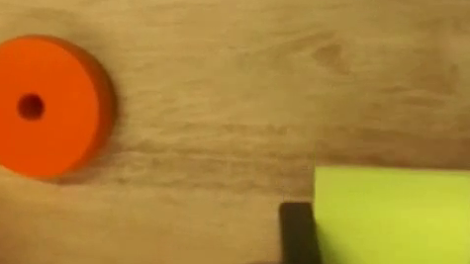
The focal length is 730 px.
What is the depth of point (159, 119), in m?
0.192
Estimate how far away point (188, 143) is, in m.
0.191
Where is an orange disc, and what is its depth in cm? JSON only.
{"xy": [39, 100], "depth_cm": 19.0}
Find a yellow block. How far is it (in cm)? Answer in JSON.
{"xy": [395, 214], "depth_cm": 15.5}
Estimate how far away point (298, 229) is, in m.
0.151
